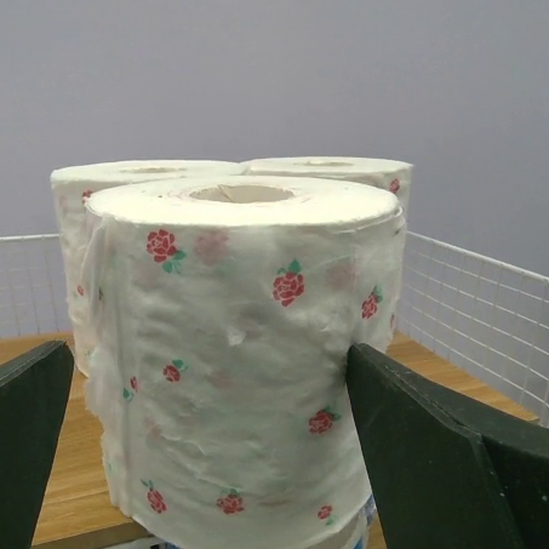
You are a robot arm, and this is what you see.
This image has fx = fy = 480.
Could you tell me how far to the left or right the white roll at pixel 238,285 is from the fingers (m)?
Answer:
0.010 right
